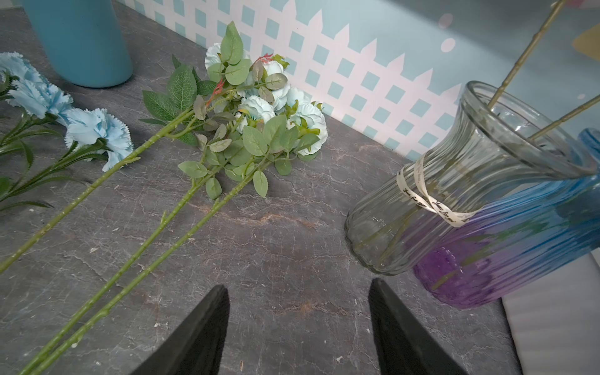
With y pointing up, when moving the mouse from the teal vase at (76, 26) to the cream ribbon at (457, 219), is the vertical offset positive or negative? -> negative
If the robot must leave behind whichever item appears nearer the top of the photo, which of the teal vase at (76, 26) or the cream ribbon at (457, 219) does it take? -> the cream ribbon
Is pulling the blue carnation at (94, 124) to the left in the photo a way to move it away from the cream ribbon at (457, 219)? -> yes
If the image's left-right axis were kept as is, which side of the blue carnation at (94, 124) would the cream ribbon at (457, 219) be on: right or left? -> right
